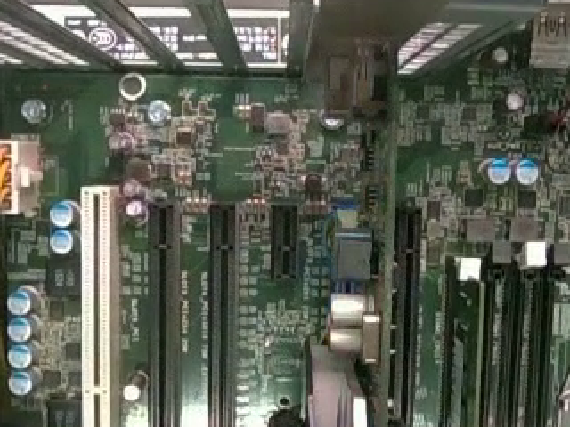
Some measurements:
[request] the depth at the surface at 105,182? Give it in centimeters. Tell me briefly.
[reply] Relative to the camera, the surface at 105,182 sits at a depth of 23.8 cm.
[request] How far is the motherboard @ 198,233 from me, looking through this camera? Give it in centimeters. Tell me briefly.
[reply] The z-distance from the camera to the motherboard @ 198,233 is 23.9 cm.
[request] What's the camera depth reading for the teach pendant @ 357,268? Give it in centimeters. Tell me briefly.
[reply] The camera can't see the teach pendant from here.
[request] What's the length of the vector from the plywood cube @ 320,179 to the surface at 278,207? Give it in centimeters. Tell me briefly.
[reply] I can't see the plywood cube here.
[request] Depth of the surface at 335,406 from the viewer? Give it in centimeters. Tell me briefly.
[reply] The camera sees the surface at 335,406 at a depth of 13.9 cm.
